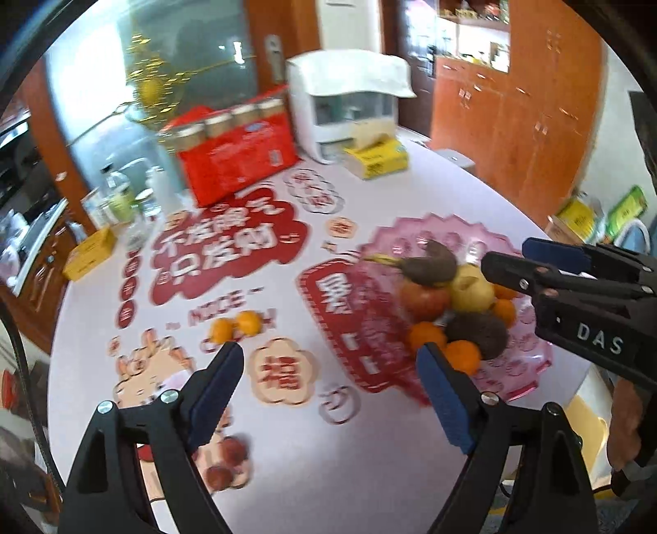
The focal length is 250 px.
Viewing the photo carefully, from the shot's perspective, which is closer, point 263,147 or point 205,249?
point 205,249

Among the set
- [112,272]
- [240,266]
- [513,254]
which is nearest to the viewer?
[513,254]

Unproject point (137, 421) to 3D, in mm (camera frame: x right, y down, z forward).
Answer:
(-63, 47, 56)

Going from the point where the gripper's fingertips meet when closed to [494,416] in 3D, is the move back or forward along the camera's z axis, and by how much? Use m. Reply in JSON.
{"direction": "back", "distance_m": 0.071}

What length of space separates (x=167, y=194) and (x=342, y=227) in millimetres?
459

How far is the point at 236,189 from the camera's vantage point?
548 mm

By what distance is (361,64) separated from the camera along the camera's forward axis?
42.6 cm

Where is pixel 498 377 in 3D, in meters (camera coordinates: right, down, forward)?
(0.189, 0.109, 0.216)

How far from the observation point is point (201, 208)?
537 mm

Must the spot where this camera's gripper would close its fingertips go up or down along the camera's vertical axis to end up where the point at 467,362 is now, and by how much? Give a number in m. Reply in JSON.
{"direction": "down", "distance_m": 0.049}

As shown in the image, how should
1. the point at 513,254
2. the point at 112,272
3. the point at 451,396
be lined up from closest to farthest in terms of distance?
the point at 451,396
the point at 513,254
the point at 112,272

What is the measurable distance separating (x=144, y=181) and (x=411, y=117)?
121.99 inches

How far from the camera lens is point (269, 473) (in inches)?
8.22

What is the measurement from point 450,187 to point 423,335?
0.417 meters

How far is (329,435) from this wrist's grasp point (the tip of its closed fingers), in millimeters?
171

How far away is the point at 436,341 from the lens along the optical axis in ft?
0.807

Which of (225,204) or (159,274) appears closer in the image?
(159,274)

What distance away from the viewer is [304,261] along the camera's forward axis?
398 mm

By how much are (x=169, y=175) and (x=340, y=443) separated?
0.772 metres

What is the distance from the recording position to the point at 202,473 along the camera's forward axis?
20.3 cm

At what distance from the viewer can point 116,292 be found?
1.290ft

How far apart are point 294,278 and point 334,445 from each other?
23.9 centimetres

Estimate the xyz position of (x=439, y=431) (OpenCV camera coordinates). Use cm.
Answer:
(12.5, 17.0, 22.3)

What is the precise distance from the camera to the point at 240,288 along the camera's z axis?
37.4 centimetres

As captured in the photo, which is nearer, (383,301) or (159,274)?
(383,301)

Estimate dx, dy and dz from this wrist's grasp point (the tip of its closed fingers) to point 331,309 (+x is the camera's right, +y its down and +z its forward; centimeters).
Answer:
(0.7, 0.6, 20.8)

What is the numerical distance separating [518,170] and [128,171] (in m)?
2.124
